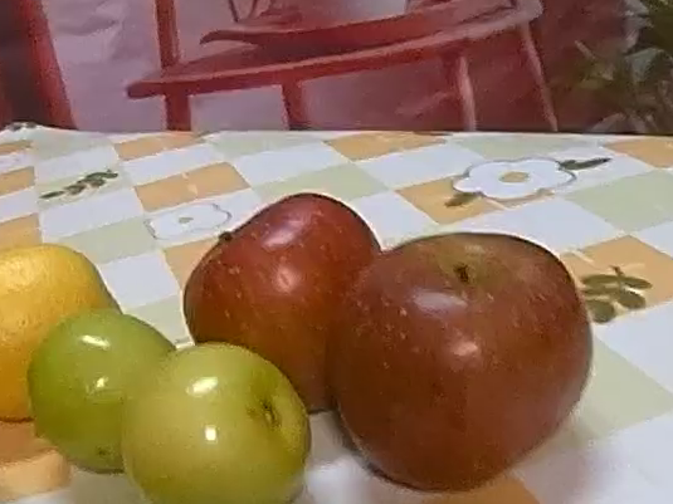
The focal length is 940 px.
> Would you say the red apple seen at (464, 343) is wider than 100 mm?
no
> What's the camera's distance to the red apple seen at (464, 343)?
about 0.207 m
